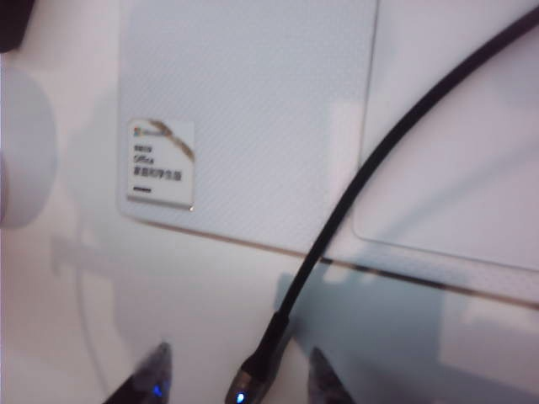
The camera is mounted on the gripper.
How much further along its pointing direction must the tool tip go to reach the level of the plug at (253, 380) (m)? 0.016
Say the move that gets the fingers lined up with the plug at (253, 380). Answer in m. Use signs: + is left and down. -0.002, +0.036
